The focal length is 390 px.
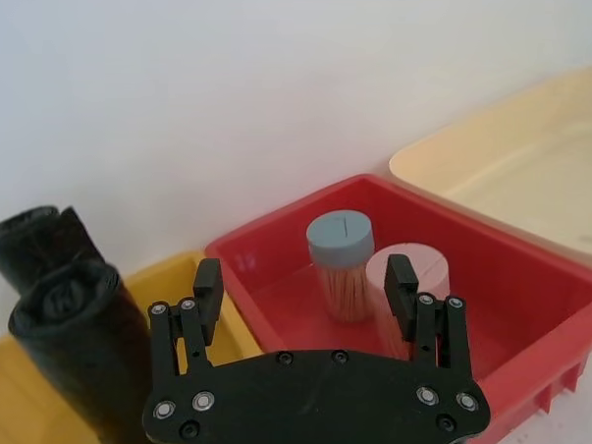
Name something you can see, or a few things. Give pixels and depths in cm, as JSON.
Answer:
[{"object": "garbage bag", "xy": [78, 355], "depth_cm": 14.1}]

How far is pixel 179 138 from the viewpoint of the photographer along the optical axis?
12.47 inches

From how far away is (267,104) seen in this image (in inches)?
13.48

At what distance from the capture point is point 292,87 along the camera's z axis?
0.35 m

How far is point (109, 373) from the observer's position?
0.15 m

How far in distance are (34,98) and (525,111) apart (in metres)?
0.50

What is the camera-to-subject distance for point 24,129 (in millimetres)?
265

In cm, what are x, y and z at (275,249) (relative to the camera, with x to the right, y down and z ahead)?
(-1.9, 2.5, 36.4)

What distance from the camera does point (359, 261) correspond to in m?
0.28

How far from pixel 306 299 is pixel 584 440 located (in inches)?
8.20

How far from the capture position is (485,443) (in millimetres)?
206

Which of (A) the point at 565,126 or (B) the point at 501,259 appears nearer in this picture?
(B) the point at 501,259

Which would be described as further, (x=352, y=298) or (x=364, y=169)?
(x=364, y=169)

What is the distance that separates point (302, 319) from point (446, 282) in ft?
0.46

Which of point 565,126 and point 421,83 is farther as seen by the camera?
point 565,126

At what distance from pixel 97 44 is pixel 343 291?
0.25m

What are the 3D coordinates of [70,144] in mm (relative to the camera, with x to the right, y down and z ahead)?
(-165, -56, 280)

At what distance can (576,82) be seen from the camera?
47.0 cm
